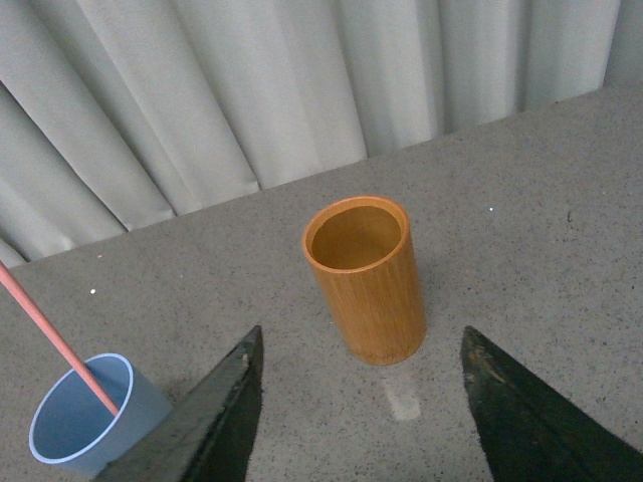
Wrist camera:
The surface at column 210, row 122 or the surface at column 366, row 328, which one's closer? The surface at column 366, row 328.
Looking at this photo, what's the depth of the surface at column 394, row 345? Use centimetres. 34.1 centimeters.
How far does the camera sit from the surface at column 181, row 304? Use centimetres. 48.2 centimeters.
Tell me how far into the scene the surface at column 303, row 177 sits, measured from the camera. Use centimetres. 61.2 centimeters.
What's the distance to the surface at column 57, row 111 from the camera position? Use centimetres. 47.8 centimeters.
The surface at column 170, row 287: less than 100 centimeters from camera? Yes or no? Yes.
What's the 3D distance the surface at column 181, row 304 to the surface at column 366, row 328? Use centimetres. 26.0 centimeters.
